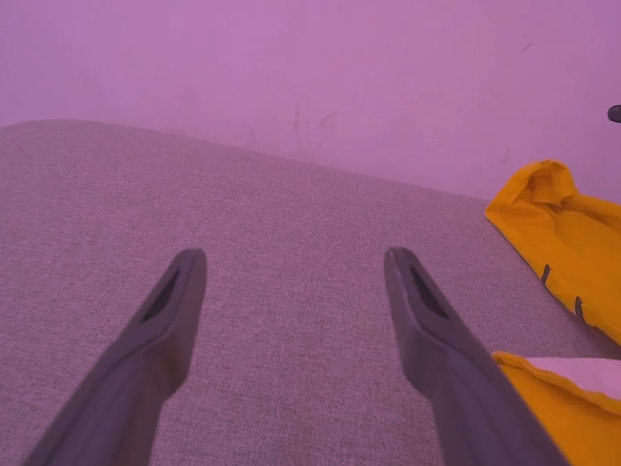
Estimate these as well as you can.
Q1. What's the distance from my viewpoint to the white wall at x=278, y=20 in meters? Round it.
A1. 0.50m

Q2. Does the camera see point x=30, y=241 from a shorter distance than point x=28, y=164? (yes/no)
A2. yes

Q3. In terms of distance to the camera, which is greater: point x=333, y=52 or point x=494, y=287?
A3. point x=333, y=52

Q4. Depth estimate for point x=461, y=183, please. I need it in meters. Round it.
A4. 0.59m

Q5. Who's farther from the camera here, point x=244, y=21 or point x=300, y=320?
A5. point x=244, y=21

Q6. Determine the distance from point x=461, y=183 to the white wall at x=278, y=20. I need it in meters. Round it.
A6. 0.31m

